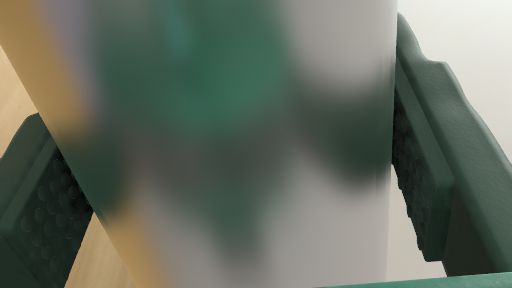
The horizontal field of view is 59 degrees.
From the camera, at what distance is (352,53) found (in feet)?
0.23

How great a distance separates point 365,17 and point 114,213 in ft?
0.19

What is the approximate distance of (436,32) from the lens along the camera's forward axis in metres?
0.80

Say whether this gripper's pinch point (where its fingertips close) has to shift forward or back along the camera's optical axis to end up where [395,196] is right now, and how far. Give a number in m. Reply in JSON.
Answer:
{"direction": "forward", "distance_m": 0.438}

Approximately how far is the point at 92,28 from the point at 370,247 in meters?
0.08

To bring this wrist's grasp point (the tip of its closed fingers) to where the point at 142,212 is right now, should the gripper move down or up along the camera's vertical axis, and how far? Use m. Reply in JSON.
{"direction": "down", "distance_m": 0.040}

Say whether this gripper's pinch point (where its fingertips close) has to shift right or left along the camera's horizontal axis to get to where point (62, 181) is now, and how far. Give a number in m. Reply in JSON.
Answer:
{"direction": "left", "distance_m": 0.039}

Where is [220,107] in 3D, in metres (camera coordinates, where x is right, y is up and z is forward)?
(-0.005, 0.005, 0.064)

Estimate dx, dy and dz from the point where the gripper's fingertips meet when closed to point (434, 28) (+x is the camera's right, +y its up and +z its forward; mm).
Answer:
(327, 180, 670)

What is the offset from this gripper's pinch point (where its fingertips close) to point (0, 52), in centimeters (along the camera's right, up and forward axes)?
(-11.1, 1.3, 6.1)

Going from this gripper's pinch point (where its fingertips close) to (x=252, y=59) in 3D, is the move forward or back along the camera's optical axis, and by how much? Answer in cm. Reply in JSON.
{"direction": "back", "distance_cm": 8.3}

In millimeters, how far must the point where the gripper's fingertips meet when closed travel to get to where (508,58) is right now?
688

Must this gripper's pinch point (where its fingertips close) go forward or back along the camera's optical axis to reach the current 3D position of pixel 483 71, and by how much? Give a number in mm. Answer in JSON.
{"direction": "forward", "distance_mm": 551}

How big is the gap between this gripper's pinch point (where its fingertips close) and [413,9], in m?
0.83

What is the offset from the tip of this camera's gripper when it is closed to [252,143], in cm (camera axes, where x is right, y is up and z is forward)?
(0.4, -2.8, -7.5)

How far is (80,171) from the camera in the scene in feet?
0.27

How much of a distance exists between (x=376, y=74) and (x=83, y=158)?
52mm

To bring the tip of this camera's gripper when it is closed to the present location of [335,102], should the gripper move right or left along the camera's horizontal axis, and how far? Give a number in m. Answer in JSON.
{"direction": "right", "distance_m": 0.017}

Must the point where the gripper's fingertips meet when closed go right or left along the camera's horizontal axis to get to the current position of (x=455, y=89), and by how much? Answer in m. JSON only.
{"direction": "right", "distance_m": 0.046}

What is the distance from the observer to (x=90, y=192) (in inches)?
3.43
